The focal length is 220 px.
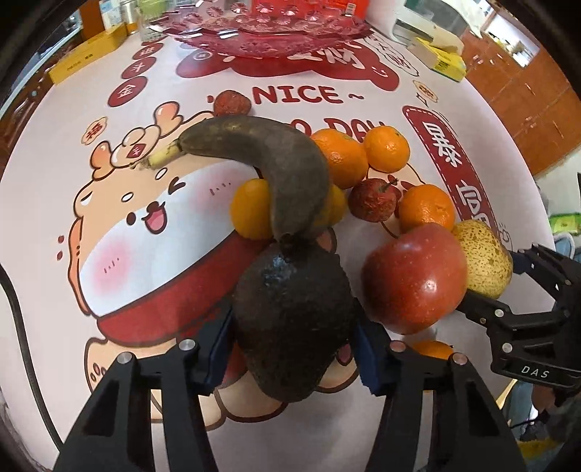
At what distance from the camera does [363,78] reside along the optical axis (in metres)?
0.222

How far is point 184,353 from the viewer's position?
0.067 meters

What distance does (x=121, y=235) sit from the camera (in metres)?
0.126

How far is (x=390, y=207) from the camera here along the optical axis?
13.9 cm

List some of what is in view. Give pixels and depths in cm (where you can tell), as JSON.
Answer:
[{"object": "dark avocado", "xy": [292, 322], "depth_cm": 8.0}, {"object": "small yellow-orange fruit", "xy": [250, 208], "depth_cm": 11.7}, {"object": "blackened banana", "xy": [261, 167], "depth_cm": 12.1}, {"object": "red apple", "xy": [413, 277], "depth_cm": 9.1}, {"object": "counter", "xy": [51, 203]}]

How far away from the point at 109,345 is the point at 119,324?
0.019 m

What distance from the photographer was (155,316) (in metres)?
0.117

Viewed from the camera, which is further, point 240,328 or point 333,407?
point 333,407

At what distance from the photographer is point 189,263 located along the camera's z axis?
13.0 centimetres

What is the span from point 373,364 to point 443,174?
22.2 cm

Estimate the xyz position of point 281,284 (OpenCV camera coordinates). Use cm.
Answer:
(-0.3, 1.5, 8.5)

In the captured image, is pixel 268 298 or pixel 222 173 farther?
pixel 222 173

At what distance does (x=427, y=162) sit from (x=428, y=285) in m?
0.172

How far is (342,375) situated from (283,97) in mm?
240

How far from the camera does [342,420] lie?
0.379 ft

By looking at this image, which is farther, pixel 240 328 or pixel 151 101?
pixel 151 101

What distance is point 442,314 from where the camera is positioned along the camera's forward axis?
0.298 feet

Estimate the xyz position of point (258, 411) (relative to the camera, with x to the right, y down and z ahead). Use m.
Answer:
(-0.019, 0.104, 0.111)
